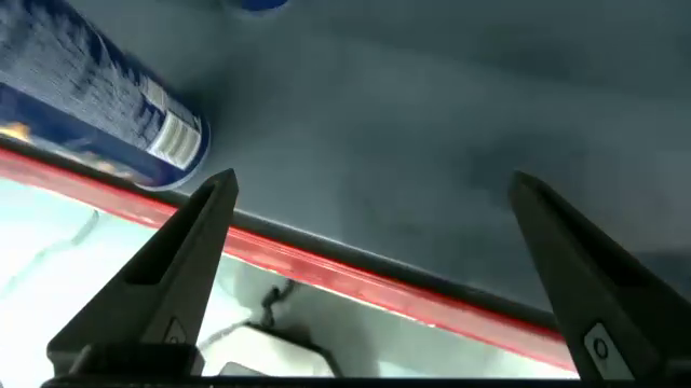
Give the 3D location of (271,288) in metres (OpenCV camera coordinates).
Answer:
(-0.227, 0.284, 1.052)

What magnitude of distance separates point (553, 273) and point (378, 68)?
6.94 inches

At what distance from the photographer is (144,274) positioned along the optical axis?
0.081 meters

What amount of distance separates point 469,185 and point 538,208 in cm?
10.3

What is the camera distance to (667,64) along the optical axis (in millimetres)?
215

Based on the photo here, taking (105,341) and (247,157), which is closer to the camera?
(105,341)

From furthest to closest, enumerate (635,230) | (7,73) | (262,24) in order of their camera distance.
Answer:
(262,24)
(635,230)
(7,73)

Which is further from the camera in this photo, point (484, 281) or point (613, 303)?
point (484, 281)

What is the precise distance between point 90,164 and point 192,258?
13.2 centimetres

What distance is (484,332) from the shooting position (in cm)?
21.0

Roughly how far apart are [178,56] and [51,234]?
1437 mm

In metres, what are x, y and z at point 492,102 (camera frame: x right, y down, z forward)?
(0.090, -0.056, 0.221)

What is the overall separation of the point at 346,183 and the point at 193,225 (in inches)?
5.16

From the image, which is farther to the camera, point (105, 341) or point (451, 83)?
point (451, 83)

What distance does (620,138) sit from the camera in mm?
207

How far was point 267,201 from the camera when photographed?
222 millimetres

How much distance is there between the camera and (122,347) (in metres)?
0.063

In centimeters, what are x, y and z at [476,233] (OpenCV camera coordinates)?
(7.4, 2.3, 20.3)

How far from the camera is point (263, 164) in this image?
22.8cm

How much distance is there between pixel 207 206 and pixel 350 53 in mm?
175

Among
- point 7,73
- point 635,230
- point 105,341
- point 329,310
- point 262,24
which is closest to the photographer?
point 105,341

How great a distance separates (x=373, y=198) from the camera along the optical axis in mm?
215

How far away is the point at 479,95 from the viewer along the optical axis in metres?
0.223
